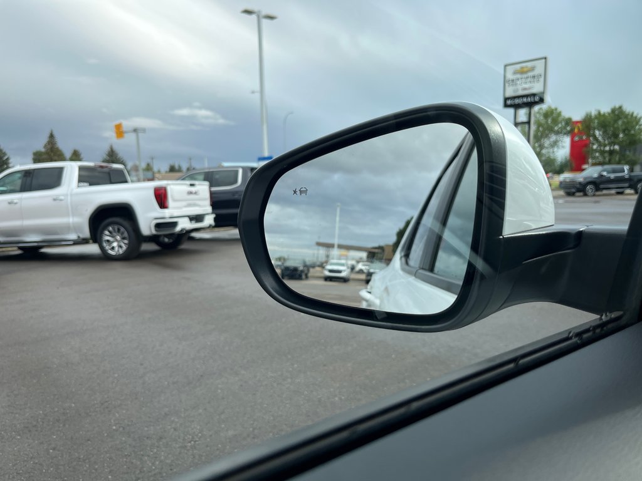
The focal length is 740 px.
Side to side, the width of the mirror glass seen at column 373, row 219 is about 18.7 cm.
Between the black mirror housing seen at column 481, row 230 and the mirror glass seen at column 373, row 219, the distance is 15.9 cm.
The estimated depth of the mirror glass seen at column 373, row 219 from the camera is 63.9 cm.
